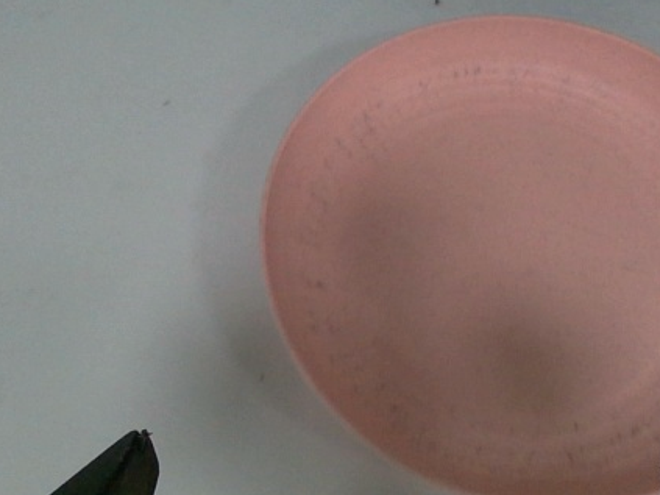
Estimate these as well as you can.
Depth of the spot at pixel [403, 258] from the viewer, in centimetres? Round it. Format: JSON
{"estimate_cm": 28}
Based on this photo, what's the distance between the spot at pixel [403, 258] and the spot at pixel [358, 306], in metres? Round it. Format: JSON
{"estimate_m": 0.03}
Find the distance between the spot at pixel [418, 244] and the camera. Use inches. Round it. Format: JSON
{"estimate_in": 11}
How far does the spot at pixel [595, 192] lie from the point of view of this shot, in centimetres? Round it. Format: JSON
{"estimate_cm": 29}
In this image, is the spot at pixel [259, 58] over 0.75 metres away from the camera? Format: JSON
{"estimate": false}
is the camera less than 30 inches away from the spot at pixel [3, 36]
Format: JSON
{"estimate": true}
